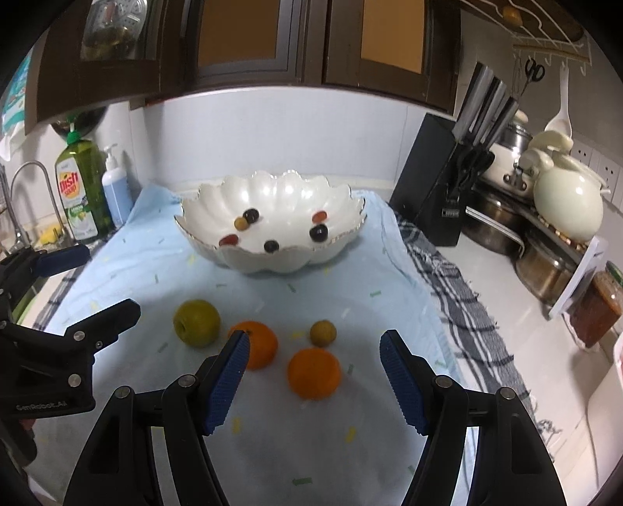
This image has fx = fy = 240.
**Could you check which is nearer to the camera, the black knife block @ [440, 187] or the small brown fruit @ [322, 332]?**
I'd say the small brown fruit.

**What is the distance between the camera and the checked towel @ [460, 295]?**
That's 29.6 centimeters.

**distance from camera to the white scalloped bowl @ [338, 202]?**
Estimated at 39.7 centimeters.

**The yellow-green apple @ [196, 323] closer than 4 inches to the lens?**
no

